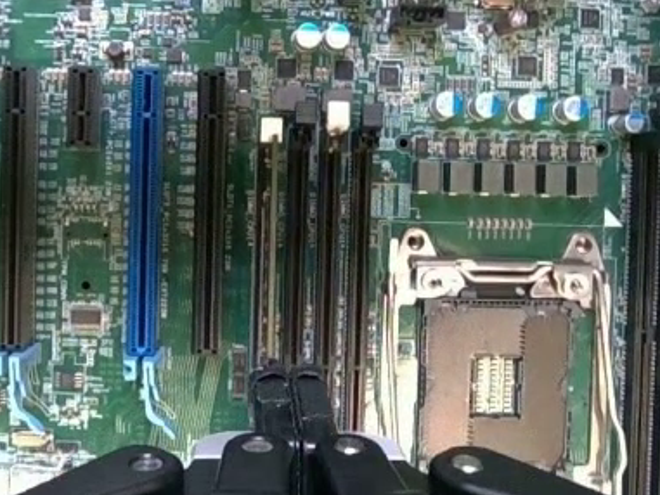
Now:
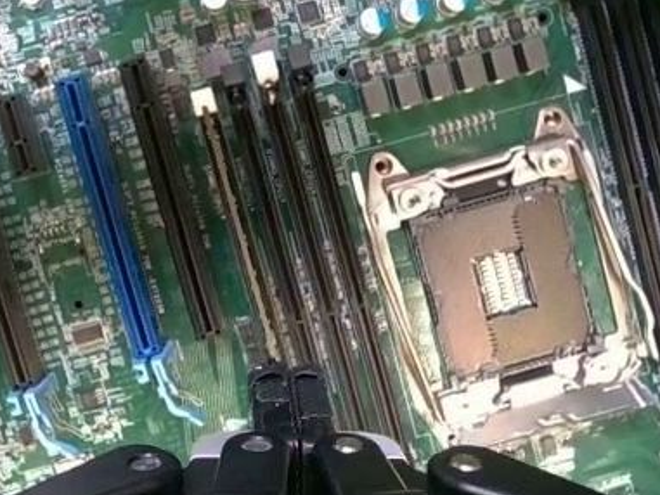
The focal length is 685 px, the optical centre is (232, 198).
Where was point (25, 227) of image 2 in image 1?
[58, 196]
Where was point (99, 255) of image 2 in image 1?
[122, 244]
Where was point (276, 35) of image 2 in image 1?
[352, 89]
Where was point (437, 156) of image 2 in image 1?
[467, 247]
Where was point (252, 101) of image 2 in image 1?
[313, 143]
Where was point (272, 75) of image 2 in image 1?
[342, 125]
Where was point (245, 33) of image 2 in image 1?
[323, 78]
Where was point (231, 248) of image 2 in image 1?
[249, 275]
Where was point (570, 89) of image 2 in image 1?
[607, 222]
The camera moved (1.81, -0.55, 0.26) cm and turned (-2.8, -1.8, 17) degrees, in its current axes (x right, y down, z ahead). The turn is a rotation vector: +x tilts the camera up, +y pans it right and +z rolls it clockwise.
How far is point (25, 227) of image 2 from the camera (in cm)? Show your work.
In image 1: (58, 196)
Lens distortion: small
Without the rotation = (58, 196) rotated by (2.8, 1.8, -17) degrees = (83, 211)
Disparity in x = 83 − 25 = 58 px
Pixels from centre = 83 − 232 = -149 px
Depth = (focal length × move right − pixels from centre × move ahead) / disparity = (685 × 1.81 − (-149) × 0.26) / 58 = (1239.85 − (-38.74)) / 58 = 1278.59 / 58 = 22.0 cm
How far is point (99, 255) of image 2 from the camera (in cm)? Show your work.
In image 1: (122, 244)
Lens distortion: small
Without the rotation = (122, 244) rotated by (2.8, 1.8, -17) degrees = (157, 238)
Disparity in x = 157 − 99 = 58 px
Pixels from centre = 157 − 232 = -75 px
Depth = (focal length × move right − pixels from centre × move ahead) / disparity = (685 × 1.81 − (-75) × 0.26) / 58 = (1239.85 − (-19.5)) / 58 = 1259.35 / 58 = 21.7 cm
